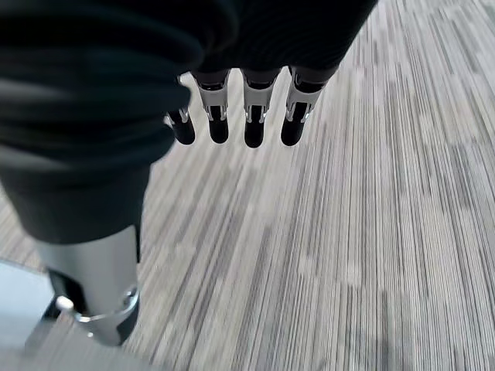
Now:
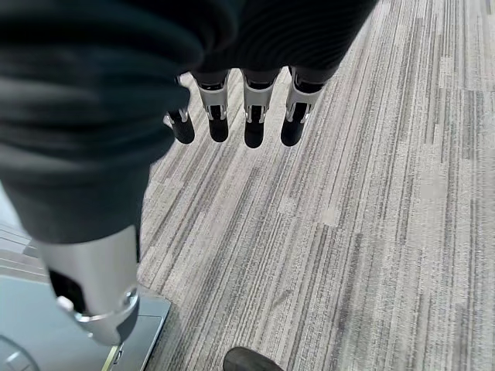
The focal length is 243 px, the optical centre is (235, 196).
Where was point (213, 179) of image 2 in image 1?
[227, 241]
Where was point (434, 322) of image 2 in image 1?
out of view
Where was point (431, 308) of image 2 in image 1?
[467, 362]
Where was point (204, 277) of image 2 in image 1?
[232, 352]
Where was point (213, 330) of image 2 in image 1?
out of view
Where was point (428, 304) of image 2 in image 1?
[463, 358]
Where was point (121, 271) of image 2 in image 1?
on the gripper
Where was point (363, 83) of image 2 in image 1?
[355, 141]
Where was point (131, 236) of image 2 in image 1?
on the gripper
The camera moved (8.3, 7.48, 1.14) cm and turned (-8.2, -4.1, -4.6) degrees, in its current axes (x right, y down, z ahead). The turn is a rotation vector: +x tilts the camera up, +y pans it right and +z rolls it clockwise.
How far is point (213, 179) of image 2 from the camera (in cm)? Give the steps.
In image 1: (227, 241)
Lens distortion: small
With the camera's turn undone = (227, 241) rotated by (8.2, 4.1, 4.6) degrees = (242, 206)
Parallax in x = 242 − 213 = 29 px
Pixels from centre = 242 − 235 = 7 px
Depth = (focal length × move right − pixels from centre × move ahead) / parallax = (243 × 8.3 − 7 × 1.14) / 29 = (2016.9 − 7.98) / 29 = 2008.92 / 29 = 69.3 cm
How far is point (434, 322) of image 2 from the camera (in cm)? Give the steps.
In image 1: out of view, so can't triangulate
Depth ≈ 42.7 cm
